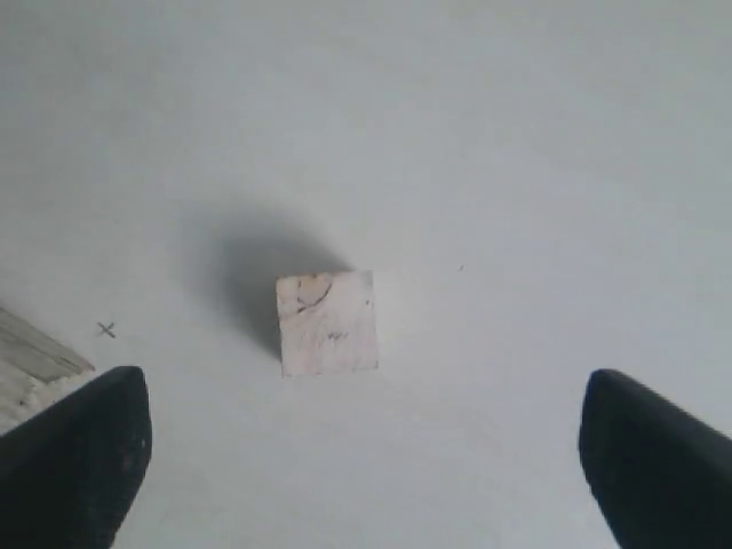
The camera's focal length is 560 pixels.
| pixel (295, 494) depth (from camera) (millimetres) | 258 |
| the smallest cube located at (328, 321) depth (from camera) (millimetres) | 226 |
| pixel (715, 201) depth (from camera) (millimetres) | 291 |
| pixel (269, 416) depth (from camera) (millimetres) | 260 |
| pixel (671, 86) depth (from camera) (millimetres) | 297 |
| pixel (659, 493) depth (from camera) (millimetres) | 77 |
